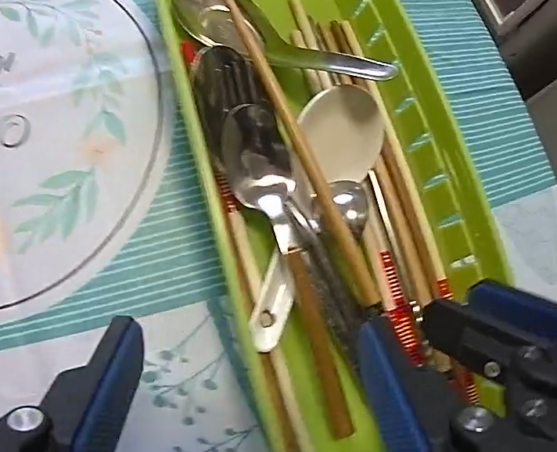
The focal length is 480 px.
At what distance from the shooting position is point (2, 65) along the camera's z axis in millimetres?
205

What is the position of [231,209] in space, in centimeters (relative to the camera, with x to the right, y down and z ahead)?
(-2.0, -0.7, 20.7)

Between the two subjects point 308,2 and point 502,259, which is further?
point 308,2

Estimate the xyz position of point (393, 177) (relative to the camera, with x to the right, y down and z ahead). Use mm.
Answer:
(56, -23, 231)

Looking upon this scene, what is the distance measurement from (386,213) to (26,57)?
0.640ft

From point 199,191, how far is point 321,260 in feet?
0.206

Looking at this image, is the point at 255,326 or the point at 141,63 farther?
the point at 141,63

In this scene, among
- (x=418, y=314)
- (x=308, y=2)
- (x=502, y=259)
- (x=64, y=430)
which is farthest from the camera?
(x=308, y=2)

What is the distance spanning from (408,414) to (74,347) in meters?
0.149

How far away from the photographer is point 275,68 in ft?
0.773

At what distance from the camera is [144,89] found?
221mm

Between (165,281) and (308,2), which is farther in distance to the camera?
(308,2)

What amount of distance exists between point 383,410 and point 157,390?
0.394ft

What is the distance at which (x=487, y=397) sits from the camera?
202 mm

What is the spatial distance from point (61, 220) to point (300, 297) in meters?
0.109

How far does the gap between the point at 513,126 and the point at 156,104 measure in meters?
0.214

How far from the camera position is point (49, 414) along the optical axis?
0.076 metres

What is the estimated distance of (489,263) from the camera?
0.197 m

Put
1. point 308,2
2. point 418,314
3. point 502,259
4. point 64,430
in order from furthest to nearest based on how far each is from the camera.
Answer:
point 308,2
point 418,314
point 502,259
point 64,430

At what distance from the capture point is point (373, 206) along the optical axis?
0.731ft

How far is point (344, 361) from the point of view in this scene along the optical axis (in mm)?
206

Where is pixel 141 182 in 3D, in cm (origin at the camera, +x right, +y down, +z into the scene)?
(-6.2, -1.9, 21.0)

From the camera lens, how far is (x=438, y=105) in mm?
206
